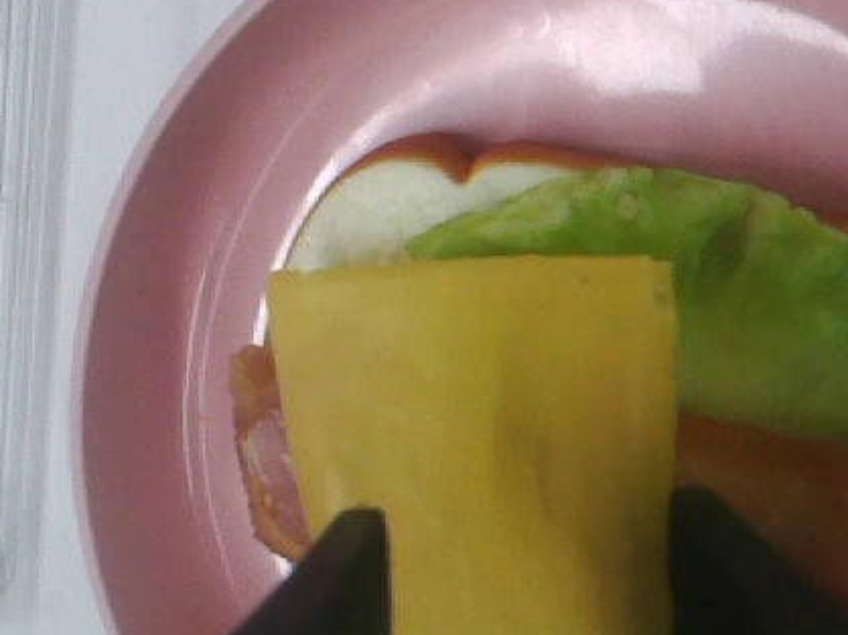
Question: Which direction, left or right, aligns the end effector with the lettuce leaf at [816, 337]?
Answer: Right

Question: Would the gripper have to move left or right to meet the plate at [816, 33]?
Answer: Right

Question: By how much should the gripper move forward to bring its tips level with the lettuce leaf at [816, 337]? A rough figure will do.
Answer: 0.04 metres

Question: Would the hand remain short of the plate at [816, 33] following a 0.17 metres forward move along its axis? Reply YES or NO.
Answer: NO

